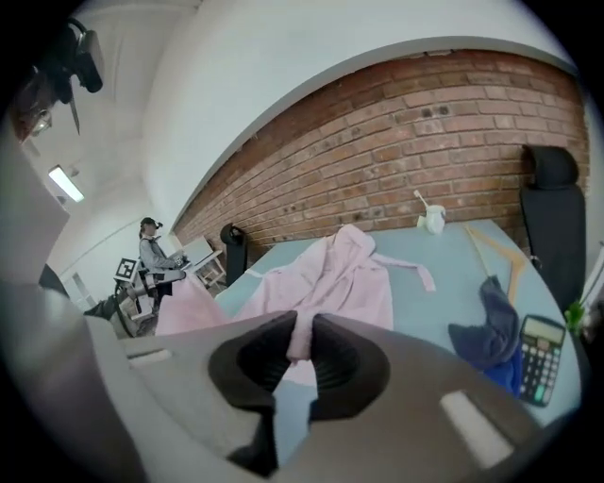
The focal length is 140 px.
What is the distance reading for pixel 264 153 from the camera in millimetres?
713

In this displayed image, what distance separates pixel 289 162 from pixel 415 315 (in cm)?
78.4

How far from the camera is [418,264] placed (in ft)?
1.18

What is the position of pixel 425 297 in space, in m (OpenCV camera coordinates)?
(0.295, 0.139, 0.268)

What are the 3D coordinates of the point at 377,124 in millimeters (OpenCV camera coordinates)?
(288, -449, 419)

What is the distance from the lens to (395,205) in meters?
0.54

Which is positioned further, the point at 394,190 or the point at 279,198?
the point at 279,198

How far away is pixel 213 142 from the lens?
0.66 metres

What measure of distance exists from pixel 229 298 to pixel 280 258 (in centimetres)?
33.4

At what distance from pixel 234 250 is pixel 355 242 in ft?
3.04

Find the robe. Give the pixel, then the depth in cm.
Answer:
(330, 274), 46.7 cm

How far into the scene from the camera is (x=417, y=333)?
0.21 meters

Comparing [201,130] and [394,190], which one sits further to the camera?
[201,130]

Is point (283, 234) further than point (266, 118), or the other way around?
point (283, 234)

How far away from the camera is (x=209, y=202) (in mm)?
1248

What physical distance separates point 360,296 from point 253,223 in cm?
92.9

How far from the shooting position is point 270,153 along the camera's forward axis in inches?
27.41

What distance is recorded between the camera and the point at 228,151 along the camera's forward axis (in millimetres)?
696
